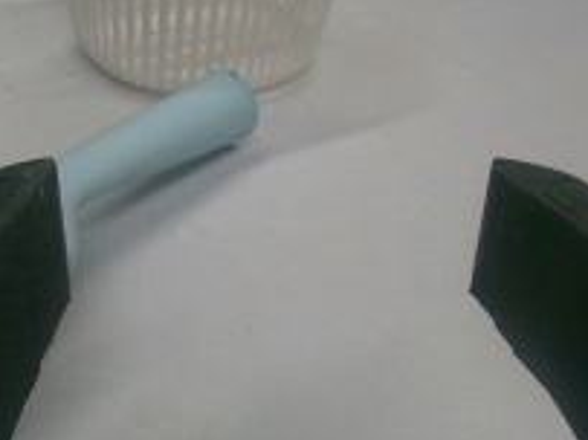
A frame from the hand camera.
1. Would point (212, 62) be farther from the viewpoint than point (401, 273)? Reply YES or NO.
YES
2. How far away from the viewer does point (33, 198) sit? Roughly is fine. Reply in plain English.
Around 9cm.
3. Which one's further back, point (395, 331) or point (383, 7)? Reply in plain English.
Point (383, 7), I'd say.
